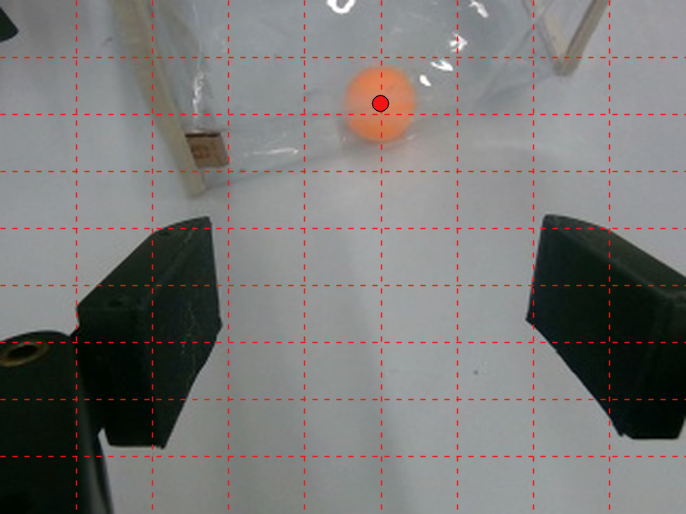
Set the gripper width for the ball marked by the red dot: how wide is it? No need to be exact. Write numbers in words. four centimetres
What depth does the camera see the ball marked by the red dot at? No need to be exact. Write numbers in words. twenty-nine centimetres
